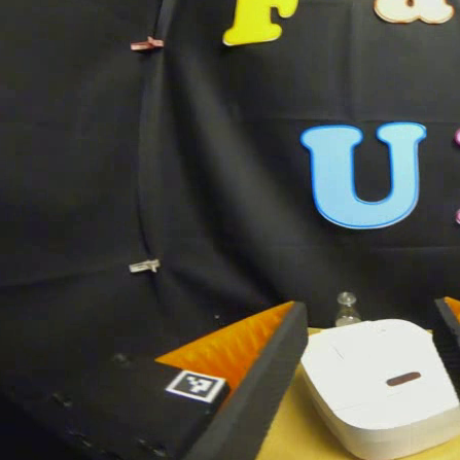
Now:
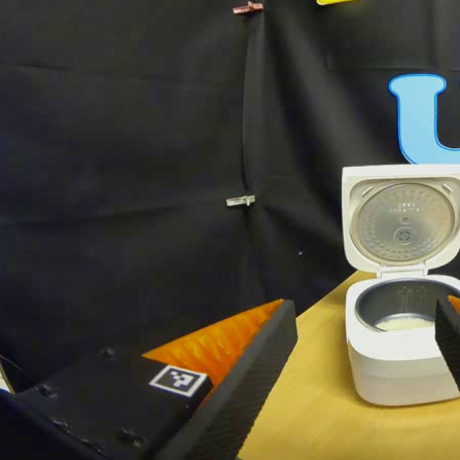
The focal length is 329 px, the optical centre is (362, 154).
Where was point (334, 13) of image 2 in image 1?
[242, 56]
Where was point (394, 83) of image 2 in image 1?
[307, 136]
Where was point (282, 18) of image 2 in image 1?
[183, 58]
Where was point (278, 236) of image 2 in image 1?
[191, 301]
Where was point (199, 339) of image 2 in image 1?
on the gripper
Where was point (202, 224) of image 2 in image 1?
[107, 295]
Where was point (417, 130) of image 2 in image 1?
[333, 185]
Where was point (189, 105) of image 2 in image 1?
[83, 157]
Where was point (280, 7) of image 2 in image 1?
[182, 46]
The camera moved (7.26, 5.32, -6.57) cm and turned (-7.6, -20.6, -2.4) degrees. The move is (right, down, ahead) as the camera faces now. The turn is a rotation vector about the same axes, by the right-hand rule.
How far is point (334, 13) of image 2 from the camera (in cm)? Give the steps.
Same point in image 1: (242, 56)
Lens distortion: too large to triangulate
Estimated depth ≈ 92.0 cm
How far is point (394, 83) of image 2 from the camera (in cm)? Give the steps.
Same point in image 1: (307, 136)
Lens distortion: too large to triangulate
Estimated depth ≈ 88.8 cm
